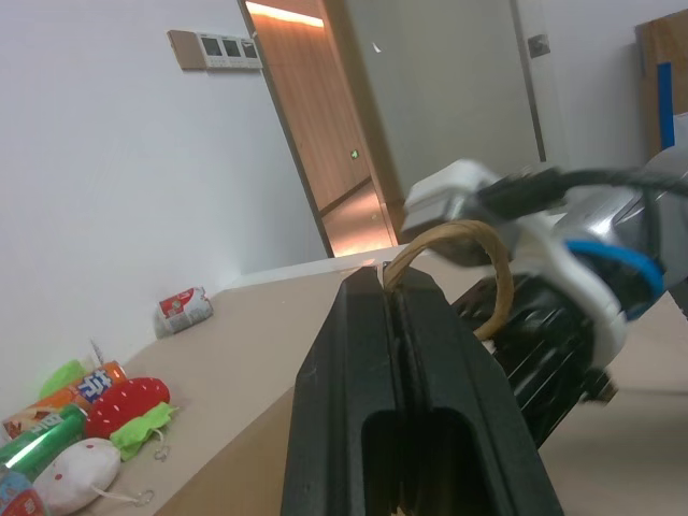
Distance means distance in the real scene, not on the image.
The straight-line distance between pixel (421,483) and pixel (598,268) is 16.6 centimeters.
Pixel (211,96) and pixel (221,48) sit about 16.2 centimeters from each other.
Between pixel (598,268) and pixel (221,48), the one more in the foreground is pixel (598,268).
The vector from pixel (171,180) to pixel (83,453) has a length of 60.1 centimeters.
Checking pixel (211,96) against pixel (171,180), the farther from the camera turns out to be pixel (211,96).
